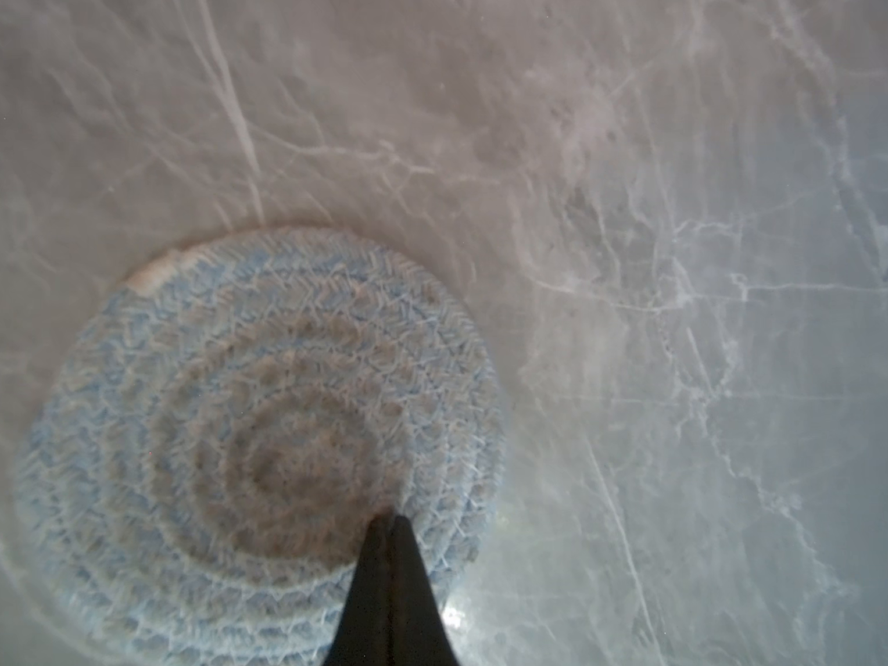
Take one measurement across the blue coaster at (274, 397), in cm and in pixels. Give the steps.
Real span: about 11.1 cm
Opposite edges: (21, 449), (502, 449)
Apparent span = 502 - 21 = 481 px
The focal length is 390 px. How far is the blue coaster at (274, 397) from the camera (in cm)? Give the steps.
Depth = focal length * real span / apparent span = 390 * 11.1 / 481 = 9.0 cm
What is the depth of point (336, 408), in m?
0.094
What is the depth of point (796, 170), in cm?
11.1
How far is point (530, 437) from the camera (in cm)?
10.7
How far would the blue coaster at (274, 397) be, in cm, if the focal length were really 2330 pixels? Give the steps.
Depth = focal length * real span / apparent span = 2330 * 11.1 / 481 = 53.8 cm
